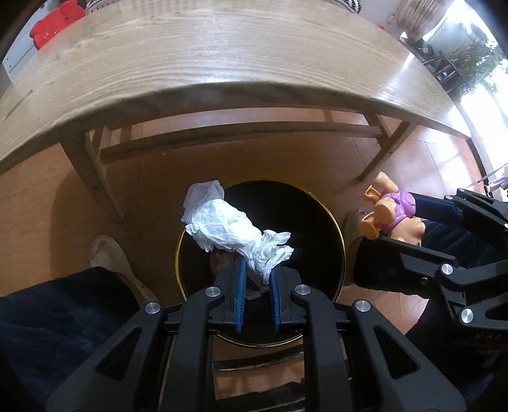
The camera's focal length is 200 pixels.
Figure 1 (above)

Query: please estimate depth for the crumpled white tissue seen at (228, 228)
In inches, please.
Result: ~4.5 inches
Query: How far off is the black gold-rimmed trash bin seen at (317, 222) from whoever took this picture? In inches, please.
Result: ~11.9 inches
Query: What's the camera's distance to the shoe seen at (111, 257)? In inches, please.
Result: ~14.6 inches
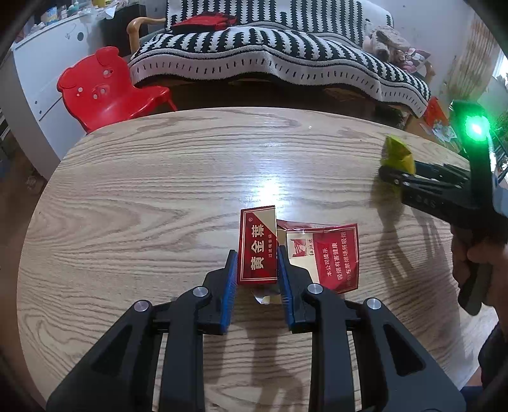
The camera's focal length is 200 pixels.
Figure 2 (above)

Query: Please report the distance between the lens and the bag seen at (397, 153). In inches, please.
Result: ~6.7 inches
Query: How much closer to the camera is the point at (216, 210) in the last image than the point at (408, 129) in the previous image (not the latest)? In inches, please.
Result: 6.1 inches
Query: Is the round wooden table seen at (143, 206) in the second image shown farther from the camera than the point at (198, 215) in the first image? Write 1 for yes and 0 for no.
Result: 1
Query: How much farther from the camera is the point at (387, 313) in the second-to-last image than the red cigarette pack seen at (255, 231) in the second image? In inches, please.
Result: 14.9 inches
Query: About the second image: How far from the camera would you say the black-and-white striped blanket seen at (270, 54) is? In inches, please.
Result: ~23.9 inches
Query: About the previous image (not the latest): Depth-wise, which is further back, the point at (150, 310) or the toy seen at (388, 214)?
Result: the toy seen at (388, 214)
